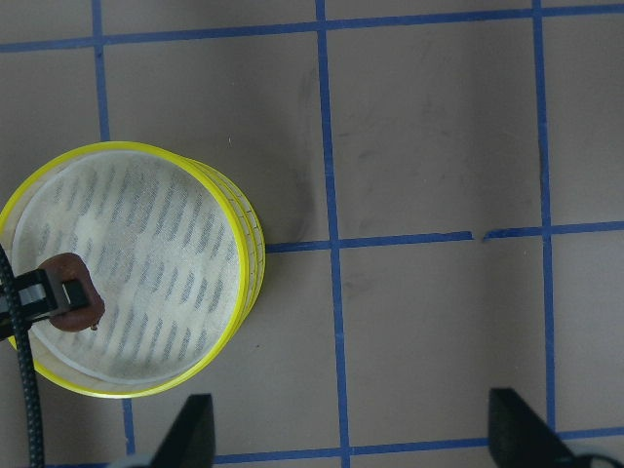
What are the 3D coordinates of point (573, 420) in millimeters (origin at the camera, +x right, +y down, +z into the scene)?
(297, 220, 520)

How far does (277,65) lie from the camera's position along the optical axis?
49.2 cm

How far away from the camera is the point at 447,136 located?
49.8cm

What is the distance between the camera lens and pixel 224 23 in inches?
19.27

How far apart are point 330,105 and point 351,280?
0.20 meters

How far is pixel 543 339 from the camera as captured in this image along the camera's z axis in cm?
51.4

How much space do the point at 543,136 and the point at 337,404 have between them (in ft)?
1.24

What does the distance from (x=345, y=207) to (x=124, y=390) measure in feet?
0.93

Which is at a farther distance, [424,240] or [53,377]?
[424,240]

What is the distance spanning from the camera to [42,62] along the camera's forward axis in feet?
1.61

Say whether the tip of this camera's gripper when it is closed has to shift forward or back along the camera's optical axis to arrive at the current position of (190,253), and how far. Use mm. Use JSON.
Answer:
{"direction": "forward", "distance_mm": 258}

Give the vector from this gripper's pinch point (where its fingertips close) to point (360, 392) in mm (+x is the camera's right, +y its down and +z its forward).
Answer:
(38, 125, 356)

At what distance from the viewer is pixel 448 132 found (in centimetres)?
49.8

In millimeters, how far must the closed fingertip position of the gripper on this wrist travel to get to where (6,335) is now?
265

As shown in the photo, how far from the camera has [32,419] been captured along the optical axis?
12.62 inches

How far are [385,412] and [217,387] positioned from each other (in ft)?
0.64

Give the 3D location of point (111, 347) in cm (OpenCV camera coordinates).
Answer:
(-19.3, 10.9, 42.2)

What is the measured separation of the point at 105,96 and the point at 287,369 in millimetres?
364

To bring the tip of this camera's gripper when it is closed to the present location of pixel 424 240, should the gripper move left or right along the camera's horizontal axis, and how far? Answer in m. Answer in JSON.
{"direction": "right", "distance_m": 0.109}

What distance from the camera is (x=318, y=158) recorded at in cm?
49.9

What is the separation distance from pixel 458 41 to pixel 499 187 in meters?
0.17

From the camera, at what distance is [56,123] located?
1.620 feet

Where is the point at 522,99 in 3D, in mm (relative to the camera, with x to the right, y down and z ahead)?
(225, -145, 497)

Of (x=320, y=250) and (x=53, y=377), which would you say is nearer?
(x=53, y=377)

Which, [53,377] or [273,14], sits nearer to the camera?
[53,377]
